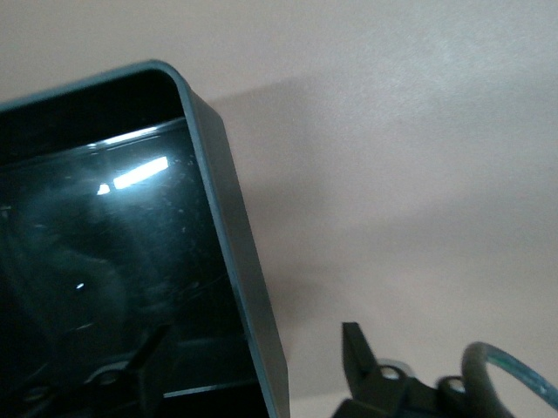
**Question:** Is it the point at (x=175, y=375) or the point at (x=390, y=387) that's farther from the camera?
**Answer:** The point at (x=175, y=375)

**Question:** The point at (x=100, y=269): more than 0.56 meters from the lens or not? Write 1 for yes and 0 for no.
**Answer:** 0

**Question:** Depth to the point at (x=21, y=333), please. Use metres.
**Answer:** Around 0.281 meters

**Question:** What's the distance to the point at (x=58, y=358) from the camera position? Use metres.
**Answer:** Around 0.284 meters

